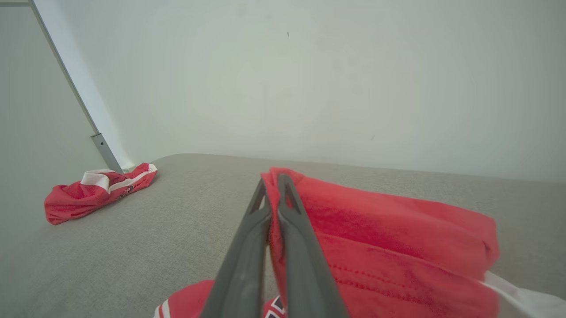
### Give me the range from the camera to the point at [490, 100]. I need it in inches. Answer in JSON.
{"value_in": 15.5}

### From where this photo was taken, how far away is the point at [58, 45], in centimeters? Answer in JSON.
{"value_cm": 84.0}

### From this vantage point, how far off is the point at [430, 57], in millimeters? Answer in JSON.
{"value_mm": 403}

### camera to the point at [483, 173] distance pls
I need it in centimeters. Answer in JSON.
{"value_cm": 45.2}

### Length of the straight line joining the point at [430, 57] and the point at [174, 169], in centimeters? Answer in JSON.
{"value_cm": 58.7}

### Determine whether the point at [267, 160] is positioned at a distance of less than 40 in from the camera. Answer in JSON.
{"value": true}

